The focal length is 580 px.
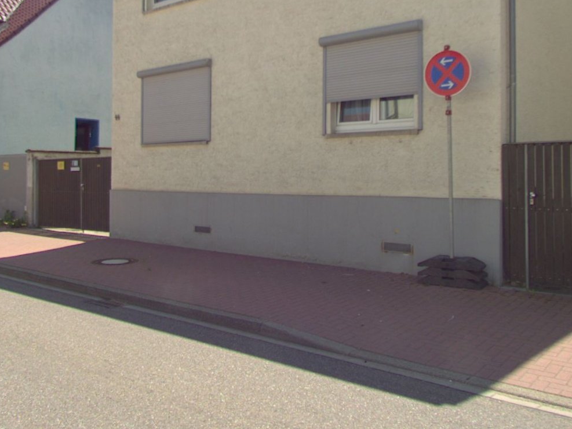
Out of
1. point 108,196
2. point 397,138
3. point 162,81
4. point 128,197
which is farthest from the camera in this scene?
point 108,196

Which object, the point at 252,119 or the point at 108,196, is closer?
the point at 252,119

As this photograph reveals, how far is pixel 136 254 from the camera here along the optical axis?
34.2 feet

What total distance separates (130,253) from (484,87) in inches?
258

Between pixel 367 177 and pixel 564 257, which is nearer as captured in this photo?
pixel 564 257

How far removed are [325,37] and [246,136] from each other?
223 centimetres

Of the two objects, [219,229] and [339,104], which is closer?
[339,104]

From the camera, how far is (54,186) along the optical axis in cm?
1414

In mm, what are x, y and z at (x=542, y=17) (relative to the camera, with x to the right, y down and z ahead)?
(3922, -2960, 9034)

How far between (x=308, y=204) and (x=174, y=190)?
10.4 ft

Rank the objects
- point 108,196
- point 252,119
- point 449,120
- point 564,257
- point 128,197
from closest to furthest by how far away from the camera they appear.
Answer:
point 564,257, point 449,120, point 252,119, point 128,197, point 108,196

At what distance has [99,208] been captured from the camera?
516 inches

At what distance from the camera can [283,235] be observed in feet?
31.5

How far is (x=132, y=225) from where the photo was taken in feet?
39.3

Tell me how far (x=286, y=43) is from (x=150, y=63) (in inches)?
137

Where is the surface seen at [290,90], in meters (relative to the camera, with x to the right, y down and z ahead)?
(0.06, -1.99, 9.47)

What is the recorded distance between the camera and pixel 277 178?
31.9 feet

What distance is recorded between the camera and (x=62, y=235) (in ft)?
44.4

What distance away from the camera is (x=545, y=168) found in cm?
734

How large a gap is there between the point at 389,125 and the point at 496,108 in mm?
1577

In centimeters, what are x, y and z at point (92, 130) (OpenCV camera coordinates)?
(-720, -302, 2080)

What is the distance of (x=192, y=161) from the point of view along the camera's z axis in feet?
35.6

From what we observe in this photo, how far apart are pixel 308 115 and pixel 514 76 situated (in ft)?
10.0
